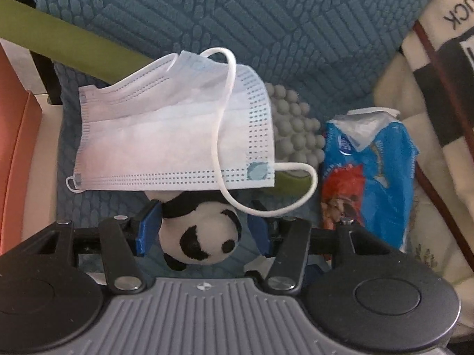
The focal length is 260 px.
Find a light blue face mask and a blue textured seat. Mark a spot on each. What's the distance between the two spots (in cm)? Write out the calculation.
Light blue face mask: pixel (171, 143), depth ≈ 14.2 cm
Blue textured seat: pixel (241, 14), depth ≈ 18.9 cm
Difference in the image plane ≈ 11.3 cm
Depth difference = 18.9 − 14.2 = 4.7 cm
Distance = √(difference in the image plane² + depth difference²) = √(11.3² + 4.7²) = 12.2 cm
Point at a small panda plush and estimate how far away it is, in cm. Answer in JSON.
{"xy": [203, 233], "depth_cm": 15.4}
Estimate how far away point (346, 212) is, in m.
0.20
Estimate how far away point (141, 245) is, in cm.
9.9
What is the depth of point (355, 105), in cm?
29.0
